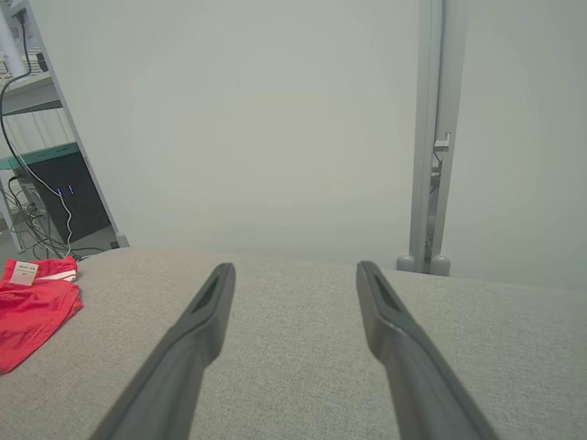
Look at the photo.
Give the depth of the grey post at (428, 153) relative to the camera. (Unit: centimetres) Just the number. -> 60
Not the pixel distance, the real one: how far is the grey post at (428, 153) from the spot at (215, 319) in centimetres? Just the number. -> 61
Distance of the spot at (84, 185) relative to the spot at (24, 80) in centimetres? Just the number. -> 98
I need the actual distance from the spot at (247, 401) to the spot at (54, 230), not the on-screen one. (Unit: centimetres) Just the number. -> 197
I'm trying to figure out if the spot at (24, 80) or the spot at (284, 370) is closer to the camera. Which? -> spot at (284, 370)
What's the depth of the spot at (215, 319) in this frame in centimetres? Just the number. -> 8
